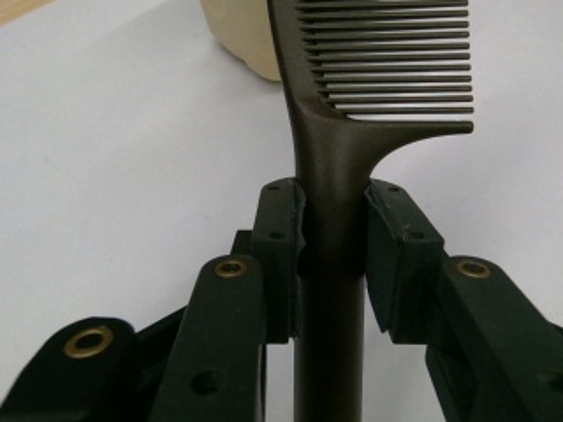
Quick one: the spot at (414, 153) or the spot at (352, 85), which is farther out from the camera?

spot at (414, 153)

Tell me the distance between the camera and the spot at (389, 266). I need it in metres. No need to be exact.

0.08

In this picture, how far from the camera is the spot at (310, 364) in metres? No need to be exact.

0.10

